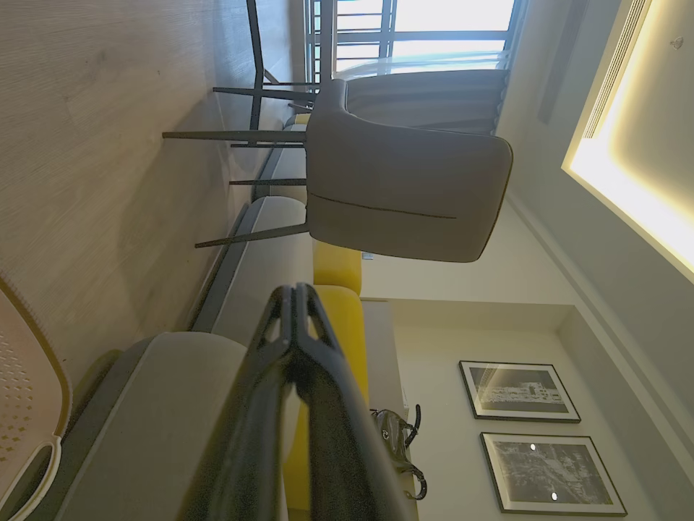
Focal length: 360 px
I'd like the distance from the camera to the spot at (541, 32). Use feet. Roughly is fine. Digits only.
11
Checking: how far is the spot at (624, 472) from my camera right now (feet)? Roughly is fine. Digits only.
8
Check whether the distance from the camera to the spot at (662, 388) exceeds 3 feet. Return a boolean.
True
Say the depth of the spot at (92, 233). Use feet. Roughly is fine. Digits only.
2
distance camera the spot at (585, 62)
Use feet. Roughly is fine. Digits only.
10
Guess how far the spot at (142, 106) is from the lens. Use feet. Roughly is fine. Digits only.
3
